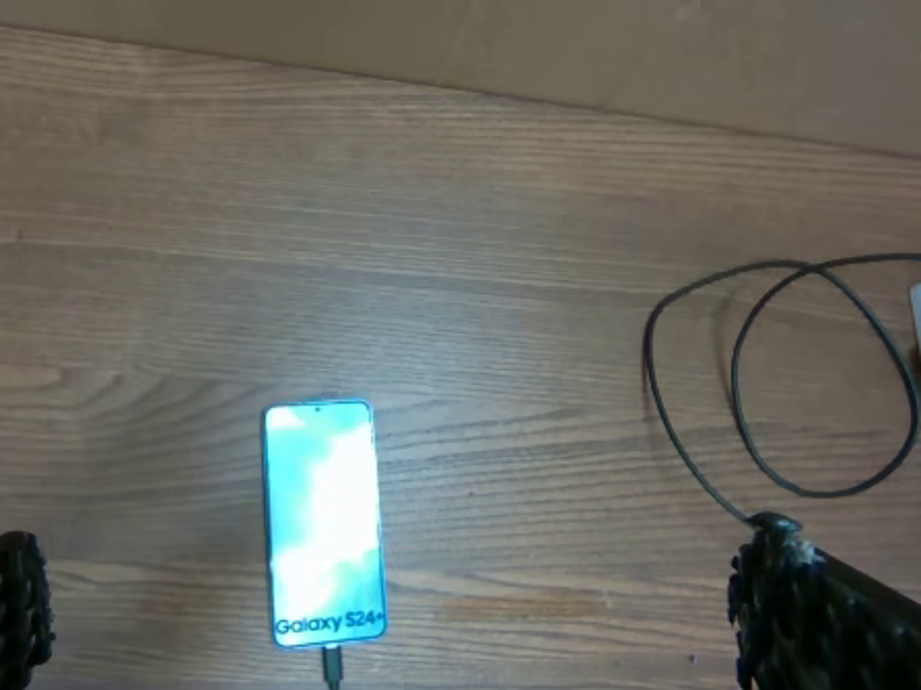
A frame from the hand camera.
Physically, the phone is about 160 mm in length.
